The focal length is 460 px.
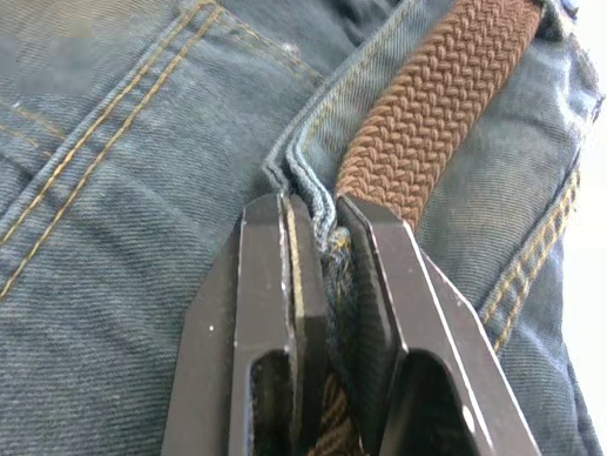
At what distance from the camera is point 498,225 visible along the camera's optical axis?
11.5 cm

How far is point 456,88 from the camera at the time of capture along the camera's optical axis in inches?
4.77

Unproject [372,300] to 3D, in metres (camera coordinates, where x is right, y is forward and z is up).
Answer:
(0.010, 0.065, -0.010)

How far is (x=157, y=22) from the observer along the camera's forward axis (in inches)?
4.77

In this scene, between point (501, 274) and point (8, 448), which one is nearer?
point (8, 448)

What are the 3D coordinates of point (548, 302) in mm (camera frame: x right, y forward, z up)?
(58, 112, -18)

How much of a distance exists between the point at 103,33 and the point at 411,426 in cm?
11.2

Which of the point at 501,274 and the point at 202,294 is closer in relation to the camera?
the point at 202,294

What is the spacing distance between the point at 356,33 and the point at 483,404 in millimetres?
123

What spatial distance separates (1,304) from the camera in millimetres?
75

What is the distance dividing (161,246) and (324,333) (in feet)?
0.143

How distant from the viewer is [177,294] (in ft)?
0.290

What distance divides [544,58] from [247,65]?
95mm

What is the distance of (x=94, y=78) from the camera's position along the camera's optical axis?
10.5 cm

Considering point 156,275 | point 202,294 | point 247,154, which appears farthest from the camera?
point 247,154

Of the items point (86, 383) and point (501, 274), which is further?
point (501, 274)

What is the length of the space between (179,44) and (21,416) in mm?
94

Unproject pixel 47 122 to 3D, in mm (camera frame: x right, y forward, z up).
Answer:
(-54, 93, 22)

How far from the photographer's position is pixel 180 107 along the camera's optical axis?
11.0cm

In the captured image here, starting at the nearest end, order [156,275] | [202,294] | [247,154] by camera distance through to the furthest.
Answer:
[202,294] < [156,275] < [247,154]

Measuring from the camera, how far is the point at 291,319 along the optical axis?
6.1cm

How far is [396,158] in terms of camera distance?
109 millimetres

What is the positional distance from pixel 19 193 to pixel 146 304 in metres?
0.033
